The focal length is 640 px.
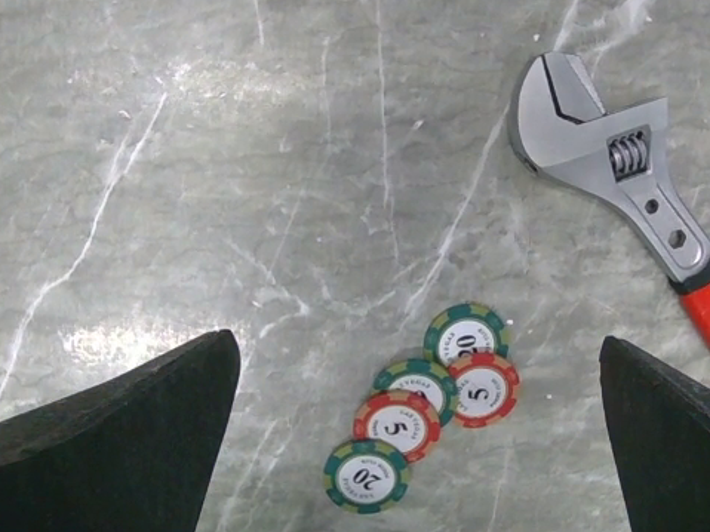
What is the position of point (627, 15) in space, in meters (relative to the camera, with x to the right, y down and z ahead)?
(0.118, -0.109, 0.264)

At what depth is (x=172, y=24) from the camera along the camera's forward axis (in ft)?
0.842

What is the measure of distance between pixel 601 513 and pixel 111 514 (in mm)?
289

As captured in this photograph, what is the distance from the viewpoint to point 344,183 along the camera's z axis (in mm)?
273

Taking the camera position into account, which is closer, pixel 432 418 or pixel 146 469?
pixel 146 469

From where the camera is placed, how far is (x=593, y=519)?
318 millimetres

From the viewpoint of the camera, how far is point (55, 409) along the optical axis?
4.02 inches

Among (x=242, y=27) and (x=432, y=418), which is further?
(x=432, y=418)

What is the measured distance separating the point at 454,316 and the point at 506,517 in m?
0.113

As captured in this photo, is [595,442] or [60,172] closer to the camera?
[60,172]

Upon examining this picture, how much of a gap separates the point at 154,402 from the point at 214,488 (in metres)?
0.206

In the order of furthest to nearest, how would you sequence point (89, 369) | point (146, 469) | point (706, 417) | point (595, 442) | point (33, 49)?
point (595, 442), point (89, 369), point (33, 49), point (146, 469), point (706, 417)

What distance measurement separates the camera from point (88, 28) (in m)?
0.256

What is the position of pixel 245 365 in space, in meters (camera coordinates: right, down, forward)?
(-0.047, 0.044, 0.288)

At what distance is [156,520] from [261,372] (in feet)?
0.579

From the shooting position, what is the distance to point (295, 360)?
289 mm

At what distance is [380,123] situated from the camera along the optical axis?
0.269m

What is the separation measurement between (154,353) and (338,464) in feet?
0.311

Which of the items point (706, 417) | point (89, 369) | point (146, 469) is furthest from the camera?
point (89, 369)

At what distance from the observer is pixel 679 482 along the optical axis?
9.4 cm

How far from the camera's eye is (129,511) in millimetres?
104

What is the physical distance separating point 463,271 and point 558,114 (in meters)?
0.079

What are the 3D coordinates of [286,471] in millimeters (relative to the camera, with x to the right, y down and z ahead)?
(-30, 95, 301)
